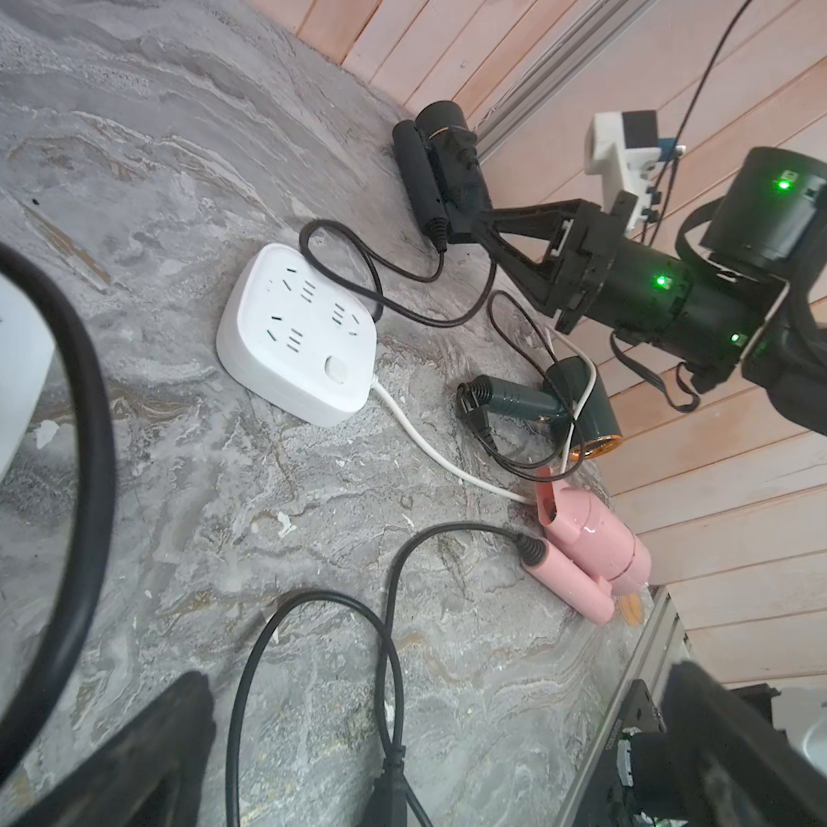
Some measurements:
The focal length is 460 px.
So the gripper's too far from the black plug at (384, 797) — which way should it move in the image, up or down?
down

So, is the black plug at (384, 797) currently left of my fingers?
yes

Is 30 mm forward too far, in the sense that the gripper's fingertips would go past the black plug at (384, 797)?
no

